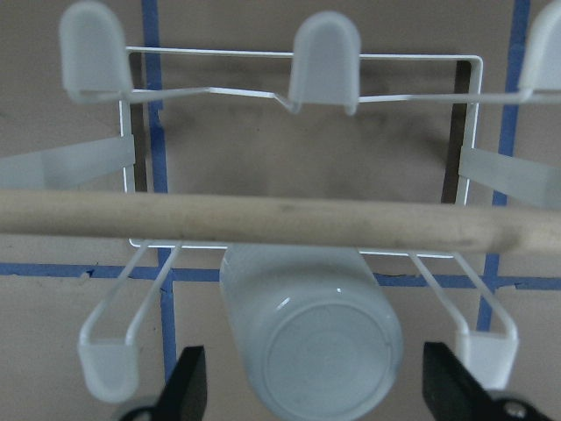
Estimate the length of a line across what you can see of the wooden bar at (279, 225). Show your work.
Real size: about 1.2 cm
Edges: (279, 243), (281, 198)
Size in pixels = sqrt((281 - 279)^2 + (243 - 198)^2) = 45 px
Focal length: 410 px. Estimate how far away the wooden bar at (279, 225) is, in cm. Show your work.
Distance from the camera = focal length * real size / size in pixels = 410 * 1.2 / 45 = 10.9 cm
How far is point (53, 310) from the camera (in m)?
0.314
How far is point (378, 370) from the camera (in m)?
0.140
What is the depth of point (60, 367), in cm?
32.5
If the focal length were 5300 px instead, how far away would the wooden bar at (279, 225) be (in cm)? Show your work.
Distance from the camera = focal length * real size / size in pixels = 5300 * 1.2 / 45 = 141.3 cm
